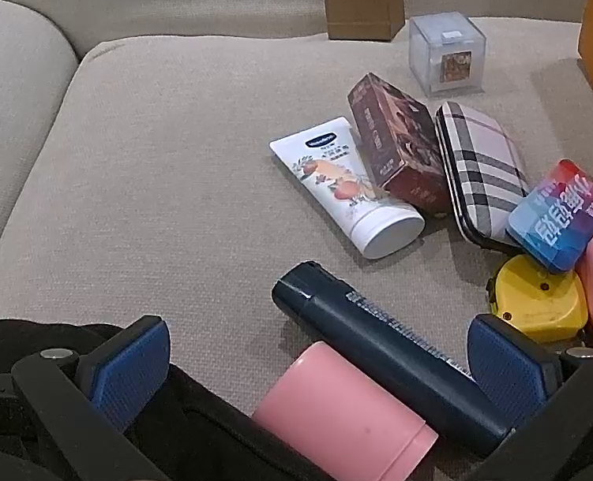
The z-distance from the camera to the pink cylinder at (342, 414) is 23.8 centimeters.
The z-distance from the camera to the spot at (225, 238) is 36.6 centimeters.
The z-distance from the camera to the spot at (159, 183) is 40.4 centimeters.
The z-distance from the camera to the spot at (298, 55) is 48.7 centimeters.
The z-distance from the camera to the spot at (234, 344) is 32.0 centimeters.
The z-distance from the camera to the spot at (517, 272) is 30.2 centimeters.
